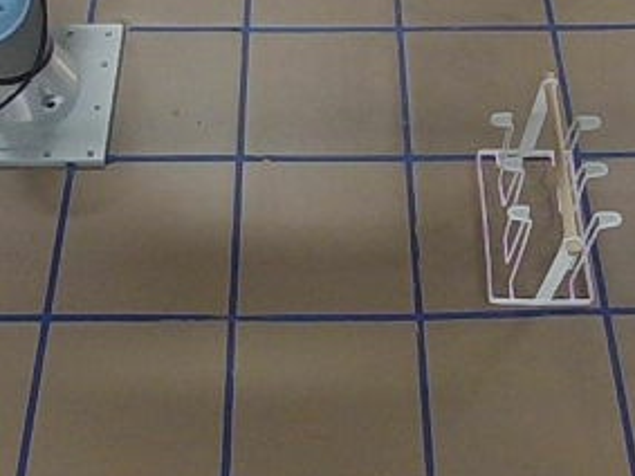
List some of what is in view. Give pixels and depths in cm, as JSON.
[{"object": "white wire cup rack", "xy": [539, 236], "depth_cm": 111.5}]
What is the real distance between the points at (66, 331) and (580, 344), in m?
0.650
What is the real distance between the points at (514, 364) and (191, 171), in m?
0.511
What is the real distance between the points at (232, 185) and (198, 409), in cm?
31.7
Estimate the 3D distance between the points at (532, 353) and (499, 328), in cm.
5.1
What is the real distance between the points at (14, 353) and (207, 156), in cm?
36.8
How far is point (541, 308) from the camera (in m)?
1.062
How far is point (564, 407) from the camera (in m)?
1.003
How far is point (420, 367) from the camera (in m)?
1.027
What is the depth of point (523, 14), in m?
1.308
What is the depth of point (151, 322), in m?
1.059
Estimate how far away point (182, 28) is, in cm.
130.1
